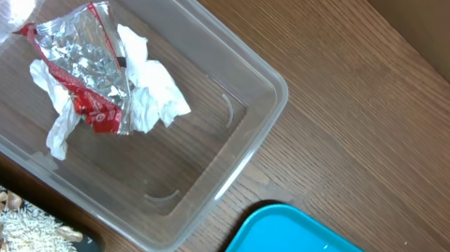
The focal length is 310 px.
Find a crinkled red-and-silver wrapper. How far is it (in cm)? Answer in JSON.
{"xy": [75, 41], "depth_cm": 27.1}
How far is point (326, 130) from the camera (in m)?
0.375
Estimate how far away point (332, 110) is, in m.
0.376
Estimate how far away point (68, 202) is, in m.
0.327
